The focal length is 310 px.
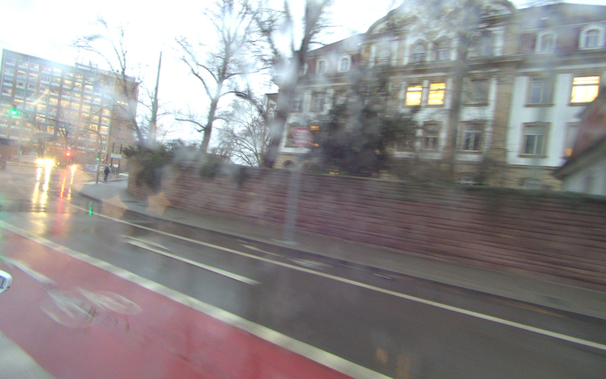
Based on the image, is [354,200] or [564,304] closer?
[564,304]

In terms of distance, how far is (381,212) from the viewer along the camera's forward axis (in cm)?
1092

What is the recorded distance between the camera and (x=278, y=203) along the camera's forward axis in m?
13.1

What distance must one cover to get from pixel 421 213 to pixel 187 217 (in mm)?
9611

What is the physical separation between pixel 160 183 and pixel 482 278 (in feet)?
53.7

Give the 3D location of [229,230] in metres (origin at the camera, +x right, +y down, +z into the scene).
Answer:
(-2.69, 1.13, 11.28)

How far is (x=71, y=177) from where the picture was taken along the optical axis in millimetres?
69800

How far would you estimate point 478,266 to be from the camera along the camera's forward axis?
9.42 meters

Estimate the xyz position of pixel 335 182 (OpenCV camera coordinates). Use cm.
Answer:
(119, -59, 1188)

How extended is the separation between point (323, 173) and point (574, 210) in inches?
302

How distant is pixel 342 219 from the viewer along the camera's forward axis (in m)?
11.7

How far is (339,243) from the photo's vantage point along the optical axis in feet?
36.2

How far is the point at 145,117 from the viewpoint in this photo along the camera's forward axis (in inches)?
1064

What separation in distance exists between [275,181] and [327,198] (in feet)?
8.29

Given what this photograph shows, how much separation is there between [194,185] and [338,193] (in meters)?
7.93

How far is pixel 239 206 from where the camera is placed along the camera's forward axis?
14170mm

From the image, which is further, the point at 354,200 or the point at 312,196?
the point at 312,196

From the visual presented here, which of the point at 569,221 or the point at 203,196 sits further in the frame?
the point at 203,196

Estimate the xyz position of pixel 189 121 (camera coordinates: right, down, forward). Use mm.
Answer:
(-11054, -7107, 30009)

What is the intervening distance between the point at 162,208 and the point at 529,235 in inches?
589

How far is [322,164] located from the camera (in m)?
13.5

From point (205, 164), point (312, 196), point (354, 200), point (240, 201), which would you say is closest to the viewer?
point (354, 200)

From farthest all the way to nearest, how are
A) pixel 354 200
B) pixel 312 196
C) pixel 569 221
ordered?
pixel 312 196 > pixel 354 200 > pixel 569 221
